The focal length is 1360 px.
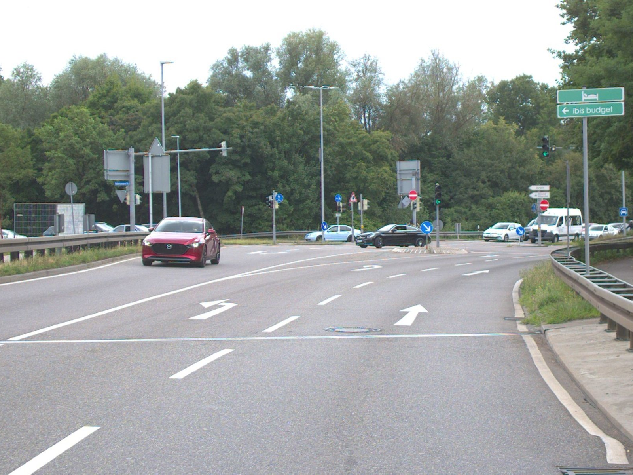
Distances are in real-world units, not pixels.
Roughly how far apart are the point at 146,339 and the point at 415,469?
877 cm

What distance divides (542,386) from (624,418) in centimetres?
231

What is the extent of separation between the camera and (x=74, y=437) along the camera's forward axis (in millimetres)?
9103

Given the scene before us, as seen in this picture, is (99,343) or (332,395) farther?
(99,343)

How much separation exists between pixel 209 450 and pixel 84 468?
1040 millimetres

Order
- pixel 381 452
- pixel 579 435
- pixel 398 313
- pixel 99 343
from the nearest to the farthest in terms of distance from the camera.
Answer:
pixel 381 452, pixel 579 435, pixel 99 343, pixel 398 313

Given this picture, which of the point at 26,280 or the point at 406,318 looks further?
the point at 26,280

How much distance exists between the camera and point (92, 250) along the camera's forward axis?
129 feet

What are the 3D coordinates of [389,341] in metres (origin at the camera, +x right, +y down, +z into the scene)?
(0.92, 1.30, 17.09)

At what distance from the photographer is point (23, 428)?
9461 millimetres

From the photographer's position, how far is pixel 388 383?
1252 cm

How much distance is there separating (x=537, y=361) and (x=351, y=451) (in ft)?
21.4

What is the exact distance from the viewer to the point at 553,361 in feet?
48.9

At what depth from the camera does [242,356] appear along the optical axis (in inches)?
578

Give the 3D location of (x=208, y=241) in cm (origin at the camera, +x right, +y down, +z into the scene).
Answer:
(-314, 11, 3939)

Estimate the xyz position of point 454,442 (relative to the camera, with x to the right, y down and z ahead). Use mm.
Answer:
(960, 1412, 9421)

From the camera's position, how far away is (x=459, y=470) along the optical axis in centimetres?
839

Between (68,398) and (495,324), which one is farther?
(495,324)

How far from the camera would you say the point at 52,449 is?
8.65m

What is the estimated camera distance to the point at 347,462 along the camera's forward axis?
8.55 m

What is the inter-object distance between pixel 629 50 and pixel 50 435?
37.0 metres

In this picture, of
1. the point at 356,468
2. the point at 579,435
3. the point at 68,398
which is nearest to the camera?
the point at 356,468

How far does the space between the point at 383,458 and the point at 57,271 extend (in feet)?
77.0
